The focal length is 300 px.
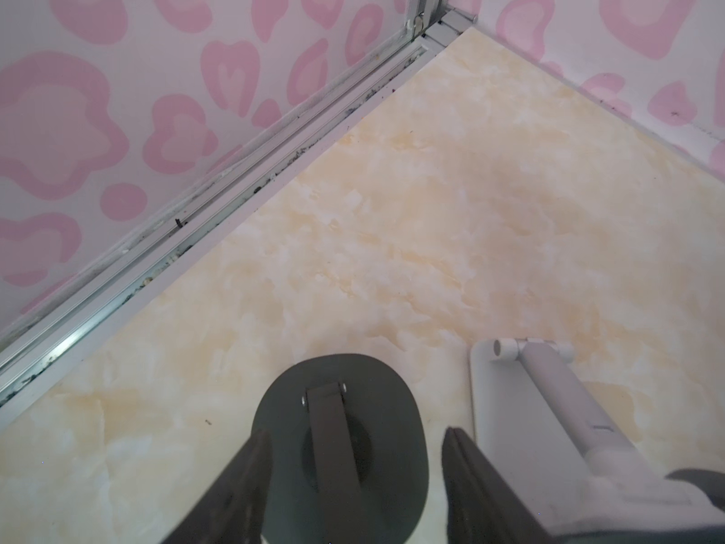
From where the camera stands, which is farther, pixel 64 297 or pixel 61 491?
pixel 64 297

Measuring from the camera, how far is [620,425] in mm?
192

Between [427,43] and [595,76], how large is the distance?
16.9cm

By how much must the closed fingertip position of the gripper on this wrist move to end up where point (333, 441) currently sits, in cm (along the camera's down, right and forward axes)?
(1.2, -0.9, 2.5)

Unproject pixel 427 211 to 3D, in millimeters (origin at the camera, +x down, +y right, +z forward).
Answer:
(-44, 50, 238)

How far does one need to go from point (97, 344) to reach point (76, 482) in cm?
7.2

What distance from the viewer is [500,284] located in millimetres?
220

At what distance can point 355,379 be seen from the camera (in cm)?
14.8

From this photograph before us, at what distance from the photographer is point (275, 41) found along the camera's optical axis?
0.258 meters

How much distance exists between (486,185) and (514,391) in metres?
0.147

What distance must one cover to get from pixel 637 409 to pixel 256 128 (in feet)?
1.205

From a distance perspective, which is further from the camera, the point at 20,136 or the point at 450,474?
the point at 20,136

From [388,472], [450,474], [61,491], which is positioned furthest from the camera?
[61,491]

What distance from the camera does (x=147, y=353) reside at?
190mm

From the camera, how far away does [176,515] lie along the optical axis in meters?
0.163

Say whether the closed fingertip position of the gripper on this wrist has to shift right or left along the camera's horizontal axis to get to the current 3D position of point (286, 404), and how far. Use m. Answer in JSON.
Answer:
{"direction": "left", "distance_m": 0.034}

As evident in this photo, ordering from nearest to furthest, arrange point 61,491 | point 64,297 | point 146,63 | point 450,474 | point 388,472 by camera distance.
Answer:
point 450,474 → point 388,472 → point 61,491 → point 146,63 → point 64,297

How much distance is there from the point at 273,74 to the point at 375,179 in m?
0.140

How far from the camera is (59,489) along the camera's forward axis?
0.538ft

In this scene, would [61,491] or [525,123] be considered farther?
[525,123]

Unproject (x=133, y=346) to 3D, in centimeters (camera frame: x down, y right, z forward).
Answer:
(4.4, -14.7, 19.2)

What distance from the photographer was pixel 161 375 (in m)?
0.187

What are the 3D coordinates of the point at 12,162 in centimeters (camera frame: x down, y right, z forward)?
(-6.1, -21.0, 17.7)

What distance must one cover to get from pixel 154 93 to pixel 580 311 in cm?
33.3

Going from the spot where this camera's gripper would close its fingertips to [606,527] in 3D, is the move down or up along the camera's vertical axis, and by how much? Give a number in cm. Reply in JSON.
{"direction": "down", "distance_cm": 2.0}

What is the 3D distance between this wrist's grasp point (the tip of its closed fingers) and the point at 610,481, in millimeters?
93

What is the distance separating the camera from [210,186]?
282mm
